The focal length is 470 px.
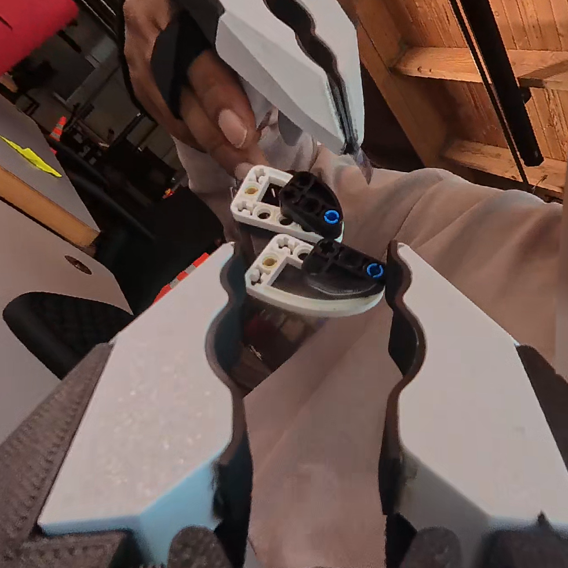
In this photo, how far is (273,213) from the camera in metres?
0.158

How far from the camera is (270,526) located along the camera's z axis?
29.8 centimetres

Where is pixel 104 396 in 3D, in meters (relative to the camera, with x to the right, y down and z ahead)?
(-0.031, 0.020, 0.084)

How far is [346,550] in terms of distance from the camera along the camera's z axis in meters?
0.264

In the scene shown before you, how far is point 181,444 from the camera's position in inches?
2.90

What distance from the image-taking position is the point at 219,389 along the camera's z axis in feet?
0.273

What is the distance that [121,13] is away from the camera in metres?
0.237

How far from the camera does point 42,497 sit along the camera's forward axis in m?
0.067

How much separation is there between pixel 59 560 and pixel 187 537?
0.016m

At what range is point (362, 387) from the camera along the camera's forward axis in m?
0.338

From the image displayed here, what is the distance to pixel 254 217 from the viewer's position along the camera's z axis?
0.159 metres

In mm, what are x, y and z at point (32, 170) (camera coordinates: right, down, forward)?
(-372, -167, 733)

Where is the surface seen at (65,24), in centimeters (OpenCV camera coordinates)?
(-39.9, -47.9, 90.9)
